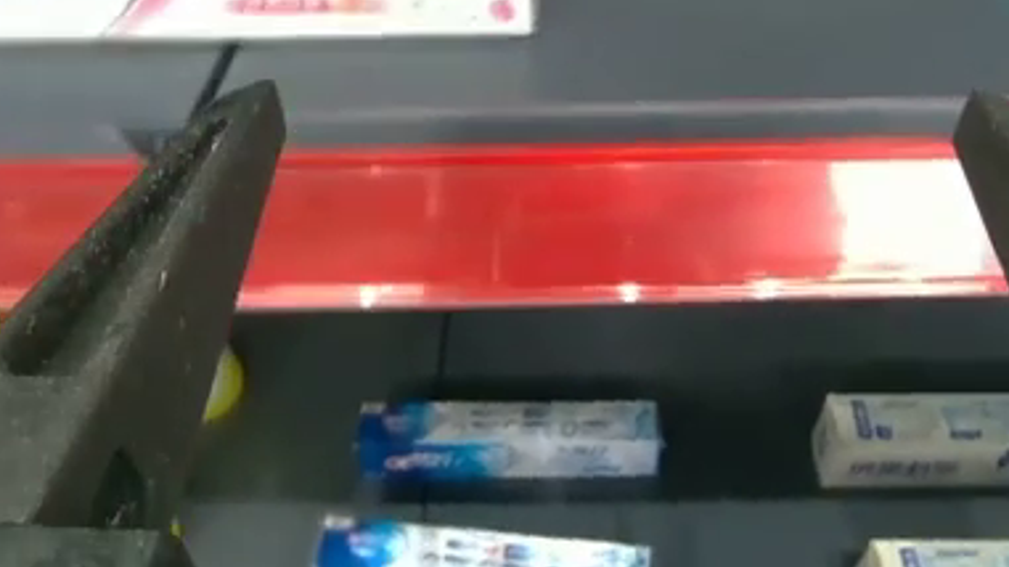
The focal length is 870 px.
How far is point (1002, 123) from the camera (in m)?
0.118
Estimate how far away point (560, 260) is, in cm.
22.8
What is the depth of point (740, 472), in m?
0.608
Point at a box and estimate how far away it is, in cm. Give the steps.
Pixel: (896, 441)
Endpoints: (946, 396), (946, 486)
Apparent span = 486 - 396 = 90 px
Actual span ≈ 6.0 cm
Distance = focal length × actual span / apparent span = 870 × 6.0 / 90 = 58.0 cm
